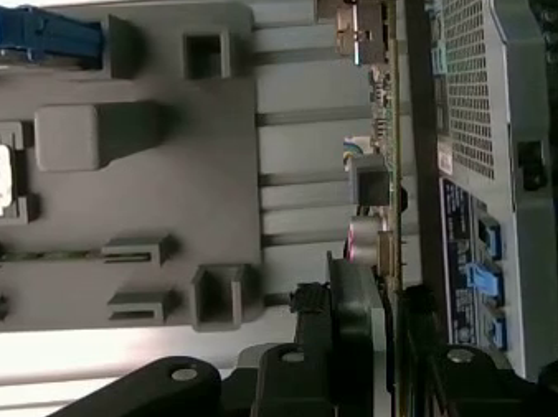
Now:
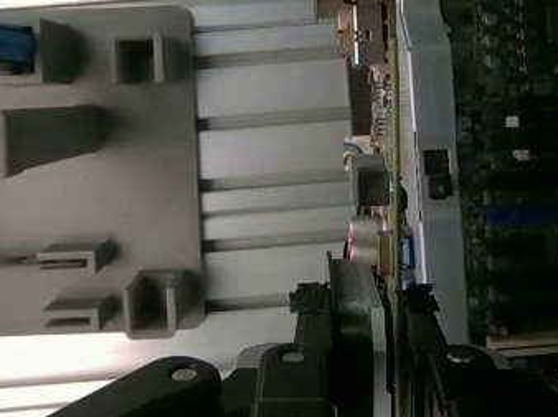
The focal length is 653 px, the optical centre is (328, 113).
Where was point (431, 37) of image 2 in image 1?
[523, 31]
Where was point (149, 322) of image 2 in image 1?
[212, 315]
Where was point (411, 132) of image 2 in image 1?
[504, 124]
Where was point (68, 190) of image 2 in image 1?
[129, 185]
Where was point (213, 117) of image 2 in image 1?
[272, 113]
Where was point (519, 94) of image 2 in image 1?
out of view
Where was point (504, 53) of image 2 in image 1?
out of view
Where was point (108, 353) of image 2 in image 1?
[167, 347]
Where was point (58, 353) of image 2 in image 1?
[118, 347]
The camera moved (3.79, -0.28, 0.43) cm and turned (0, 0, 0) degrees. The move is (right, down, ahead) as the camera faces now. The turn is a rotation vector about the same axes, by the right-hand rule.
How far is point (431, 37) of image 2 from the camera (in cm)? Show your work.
In image 1: (523, 31)
Lens distortion: small
Corrected for the turn = (523, 31) rotated by (0, 0, 0) degrees = (523, 31)
Disparity in x = 523 - 431 = 92 px
Pixels from centre = 523 - 328 = 195 px
Depth = (focal length * move right - pixels from centre * move ahead) / disparity = (653 * 3.79 - 195 * 0.43) / 92 = (2474.87 - 83.85) / 92 = 2391.02 / 92 = 26.0 cm
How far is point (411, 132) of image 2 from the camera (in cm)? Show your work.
In image 1: (504, 124)
Lens distortion: small
Corrected for the turn = (504, 124) rotated by (0, 0, 0) degrees = (504, 124)
Disparity in x = 504 - 411 = 93 px
Pixels from centre = 504 - 328 = 176 px
Depth = (focal length * move right - pixels from centre * move ahead) / disparity = (653 * 3.79 - 176 * 0.43) / 93 = (2474.87 - 75.68) / 93 = 2399.19 / 93 = 25.8 cm
